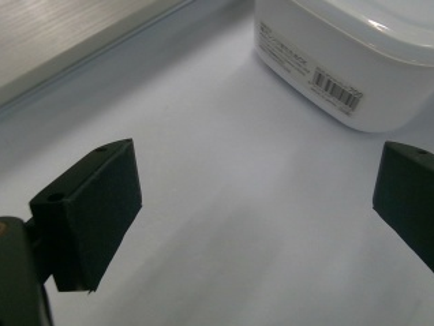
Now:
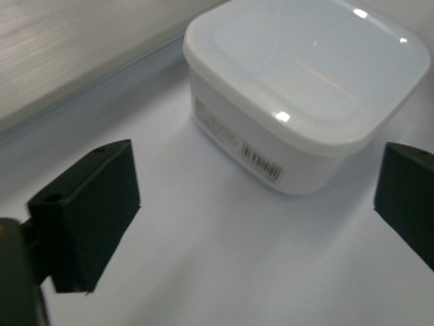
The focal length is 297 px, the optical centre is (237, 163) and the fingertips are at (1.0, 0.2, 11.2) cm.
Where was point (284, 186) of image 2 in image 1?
[362, 119]
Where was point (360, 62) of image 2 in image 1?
out of view
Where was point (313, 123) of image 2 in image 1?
[411, 25]
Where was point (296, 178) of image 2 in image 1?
[380, 105]
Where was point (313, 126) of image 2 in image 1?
[410, 28]
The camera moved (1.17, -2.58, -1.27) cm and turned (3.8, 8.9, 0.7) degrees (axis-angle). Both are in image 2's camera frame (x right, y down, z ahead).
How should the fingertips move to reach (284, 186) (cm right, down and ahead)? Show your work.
Same point in image 1: (362, 119)
Lens distortion: small
Corrected for the turn = (362, 119) rotated by (-3.8, -8.9, -0.7) degrees = (310, 140)
Disparity in y = 140 - 186 = -46 px
Pixels from centre = 140 - 163 = -23 px
Depth = (focal length * move down - pixels from centre * move ahead) / disparity = (297 * (-2.58) - (-23) * (-1.27)) / (-46) = (-766.26 - 29.21) / (-46) = -795.47 / (-46) = 17.3 cm
Right of the camera = (x - centre x) * depth / focal length = (284 - 237) * 17.3 / 297 = 2.7 cm
Down from the camera = (y - centre y) * depth / focal length = (186 - 163) * 17.3 / 297 = 1.3 cm
Offset = (right, down, depth) - fingertips = (2.7, 1.3, 17.3) - (1.0, 0.2, 11.2) = (1.7, 1.1, 6.1) cm
If I closed now, would that point be between the fingertips? no
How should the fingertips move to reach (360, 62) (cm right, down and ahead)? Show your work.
Same point in image 1: out of view, so can't triangulate
Estimated depth ≈ 16.1 cm
Right of the camera = (x - centre x) * depth / focal length = (360 - 237) * 16.1 / 297 = 6.7 cm
Down from the camera = (y - centre y) * depth / focal length = (62 - 163) * 16.1 / 297 = -5.5 cm
Offset = (right, down, depth) - fingertips = (6.7, -5.5, 16.1) - (1.0, 0.2, 11.2) = (5.7, -5.7, 4.9) cm
If I closed now, would that point be between the fingertips? no
